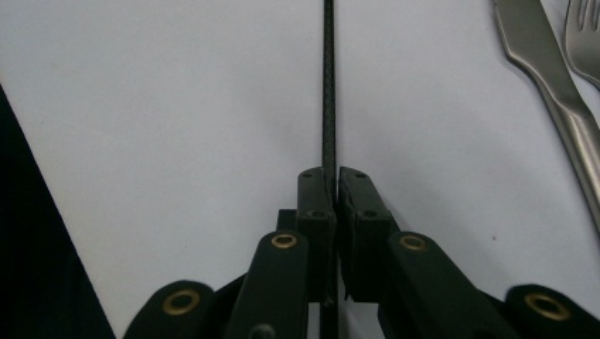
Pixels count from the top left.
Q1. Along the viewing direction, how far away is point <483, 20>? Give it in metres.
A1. Approx. 0.138 metres

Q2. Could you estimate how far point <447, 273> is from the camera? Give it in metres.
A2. Approx. 0.059 metres

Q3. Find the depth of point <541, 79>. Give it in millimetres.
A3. Approx. 123 millimetres

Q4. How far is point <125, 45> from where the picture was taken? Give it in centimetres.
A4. Approx. 14.3 centimetres

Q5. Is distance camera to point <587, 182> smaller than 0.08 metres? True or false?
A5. False

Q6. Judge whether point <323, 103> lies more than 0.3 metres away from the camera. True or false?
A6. False

